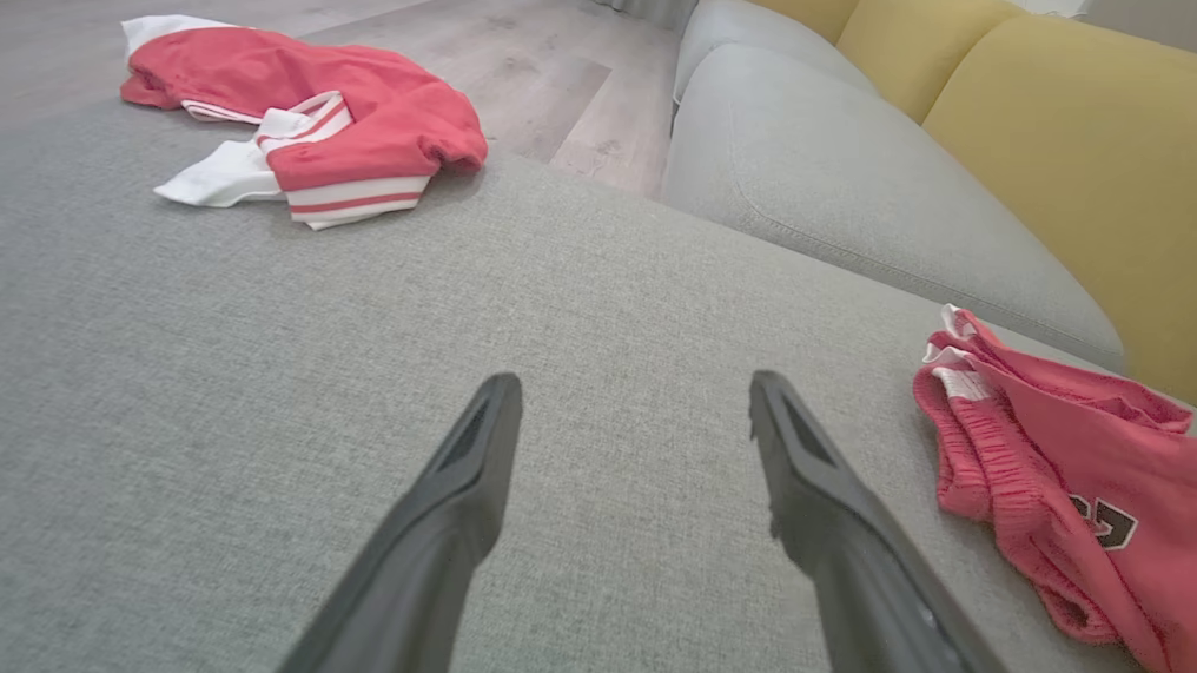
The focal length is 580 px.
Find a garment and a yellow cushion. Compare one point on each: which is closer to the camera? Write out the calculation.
Garment: pixel (363, 121), depth ~ 30.0 cm
Yellow cushion: pixel (1190, 175), depth ~ 72.7 cm
Depths: 30.0 < 72.7
Closer to the camera: garment
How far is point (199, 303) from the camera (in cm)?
21.5
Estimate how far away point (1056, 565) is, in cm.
22.6
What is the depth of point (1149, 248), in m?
0.75
